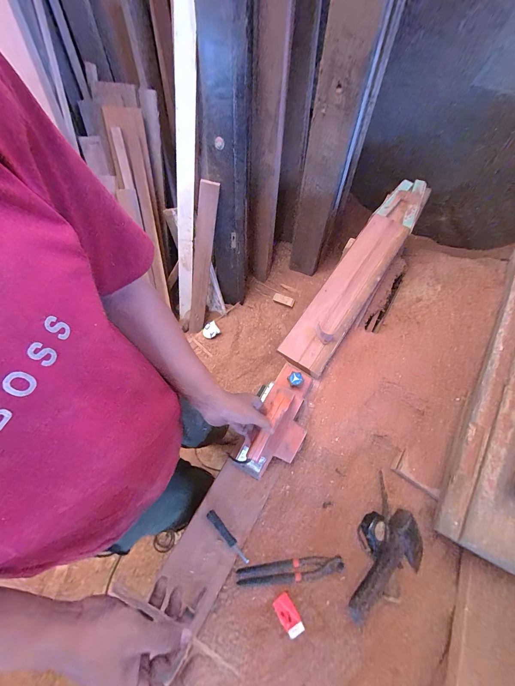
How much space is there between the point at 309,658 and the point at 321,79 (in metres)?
1.588

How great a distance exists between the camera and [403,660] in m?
0.550

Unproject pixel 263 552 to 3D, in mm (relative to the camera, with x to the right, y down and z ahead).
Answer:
(13, 454, 602)

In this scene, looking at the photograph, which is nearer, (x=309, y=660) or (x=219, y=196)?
(x=309, y=660)

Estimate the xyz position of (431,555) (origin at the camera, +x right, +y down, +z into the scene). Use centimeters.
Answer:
(38.1, 46.6, 61.1)

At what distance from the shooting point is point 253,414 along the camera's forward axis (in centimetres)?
51.0

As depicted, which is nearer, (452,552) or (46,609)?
(46,609)

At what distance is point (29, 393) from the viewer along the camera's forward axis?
0.178 meters

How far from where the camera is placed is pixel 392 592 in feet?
1.898

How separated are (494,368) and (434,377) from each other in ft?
0.408

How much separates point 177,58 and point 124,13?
478 mm

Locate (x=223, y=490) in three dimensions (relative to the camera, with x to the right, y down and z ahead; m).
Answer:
(-0.079, 0.345, 0.649)

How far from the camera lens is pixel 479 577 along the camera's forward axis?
22.13 inches

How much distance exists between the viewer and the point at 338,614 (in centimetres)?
57.7

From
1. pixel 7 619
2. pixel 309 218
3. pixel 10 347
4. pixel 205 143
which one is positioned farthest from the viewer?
pixel 309 218

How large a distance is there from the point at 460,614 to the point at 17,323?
2.853 ft

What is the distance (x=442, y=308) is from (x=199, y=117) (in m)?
1.032

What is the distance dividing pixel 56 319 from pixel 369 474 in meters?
0.724

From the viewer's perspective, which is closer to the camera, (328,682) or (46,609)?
(46,609)

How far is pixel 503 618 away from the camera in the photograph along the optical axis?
524 millimetres

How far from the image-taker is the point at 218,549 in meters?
0.605

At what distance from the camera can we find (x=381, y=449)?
26.83 inches

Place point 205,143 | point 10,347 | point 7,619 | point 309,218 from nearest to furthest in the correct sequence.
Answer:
point 10,347 < point 7,619 < point 205,143 < point 309,218
